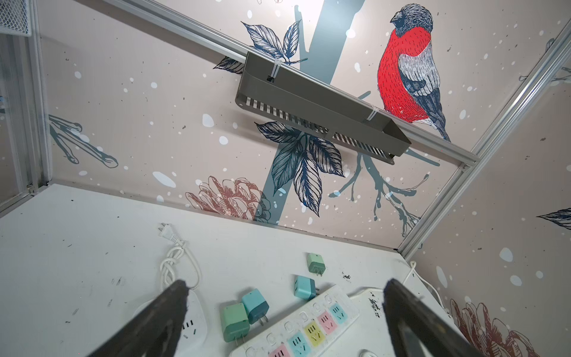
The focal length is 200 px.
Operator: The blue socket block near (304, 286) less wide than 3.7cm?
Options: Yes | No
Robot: No
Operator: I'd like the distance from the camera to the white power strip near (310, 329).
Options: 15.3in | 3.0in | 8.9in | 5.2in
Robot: 15.3in
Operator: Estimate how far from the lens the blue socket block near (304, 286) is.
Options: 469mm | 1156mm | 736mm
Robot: 469mm
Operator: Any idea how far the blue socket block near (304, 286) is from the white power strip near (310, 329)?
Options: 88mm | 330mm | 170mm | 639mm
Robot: 88mm
